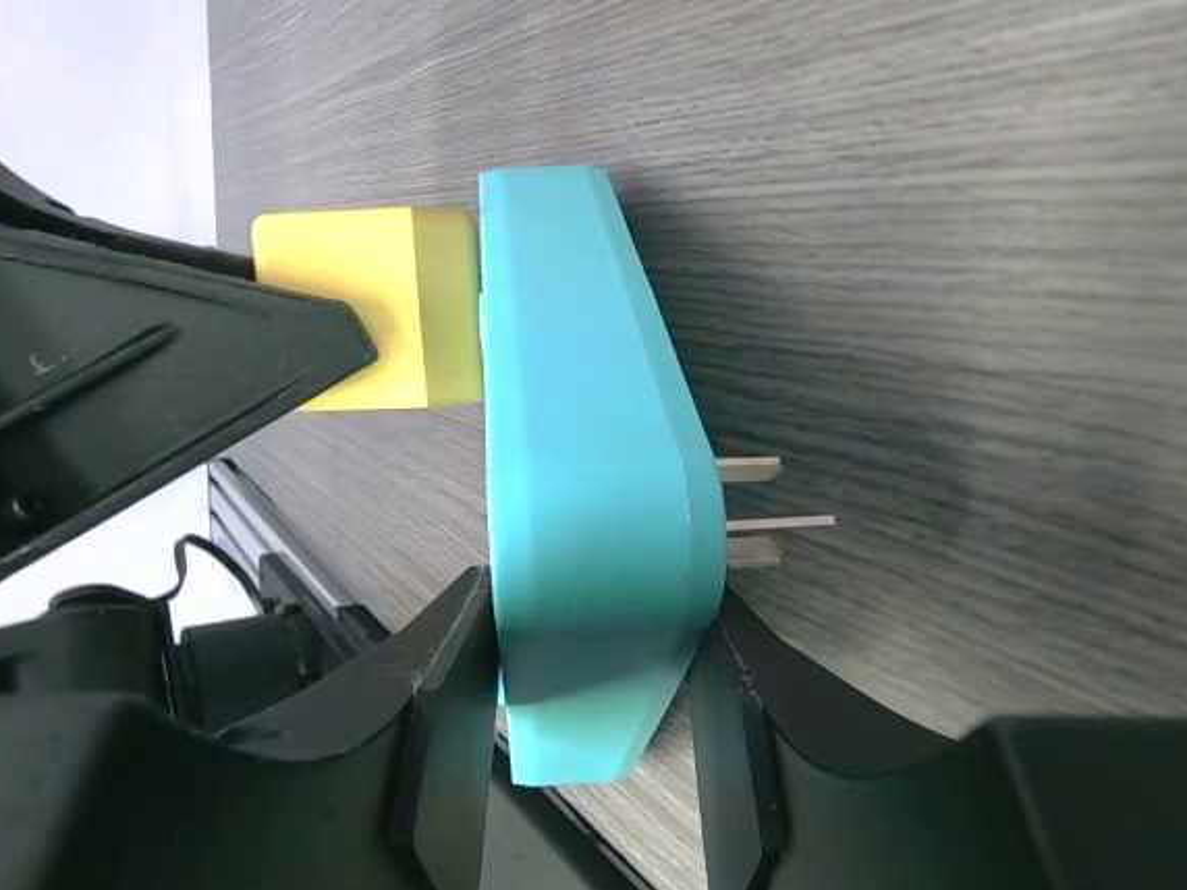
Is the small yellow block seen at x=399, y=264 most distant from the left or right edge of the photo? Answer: Right.
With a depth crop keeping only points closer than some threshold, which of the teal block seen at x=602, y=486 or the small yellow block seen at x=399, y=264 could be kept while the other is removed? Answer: The teal block.
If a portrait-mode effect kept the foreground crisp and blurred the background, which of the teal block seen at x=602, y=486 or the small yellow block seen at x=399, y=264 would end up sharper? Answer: The teal block.
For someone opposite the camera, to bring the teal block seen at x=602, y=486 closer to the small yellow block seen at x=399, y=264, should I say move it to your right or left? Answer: Right.
